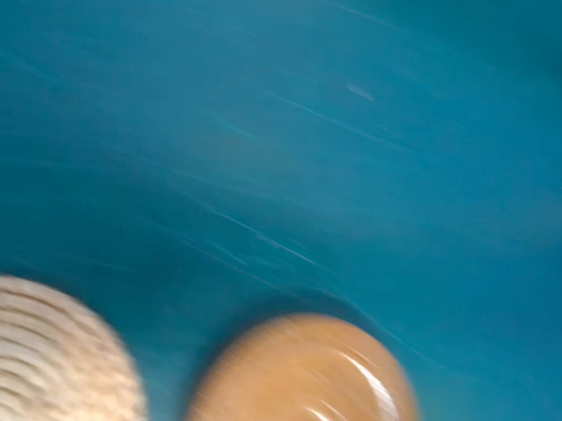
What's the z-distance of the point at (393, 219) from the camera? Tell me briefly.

The point at (393, 219) appears at a camera distance of 18.5cm.

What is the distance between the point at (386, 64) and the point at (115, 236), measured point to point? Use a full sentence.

The vector from the point at (386, 64) to the point at (115, 236) has a length of 14.3cm.

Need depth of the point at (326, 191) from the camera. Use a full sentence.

Along the camera's viewing axis, the point at (326, 191) is 17.0cm out.

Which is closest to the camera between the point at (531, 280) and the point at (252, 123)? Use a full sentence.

Looking at the point at (531, 280) and the point at (252, 123), the camera sits closer to the point at (252, 123).

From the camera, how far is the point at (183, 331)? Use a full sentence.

The estimated depth of the point at (183, 331) from the camera is 13.4cm.

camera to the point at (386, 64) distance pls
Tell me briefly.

Measured from the camera, the point at (386, 64) is 19.2cm away.

